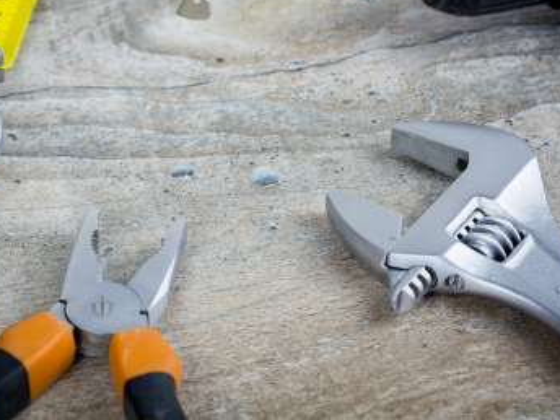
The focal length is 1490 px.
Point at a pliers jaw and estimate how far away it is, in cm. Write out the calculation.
Position in the image: (109, 297)
Edge pixels: (69, 323), (184, 236)
Span in pixels = √((184 - 69)² + (323 - 236)²) = 144 px
Physical span ≈ 4.7 cm
Distance = focal length × physical span / span in pixels = 1490 × 4.7 / 144 = 48.6 cm
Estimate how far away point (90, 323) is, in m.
0.474
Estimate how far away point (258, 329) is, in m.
0.497
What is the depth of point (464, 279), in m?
0.488
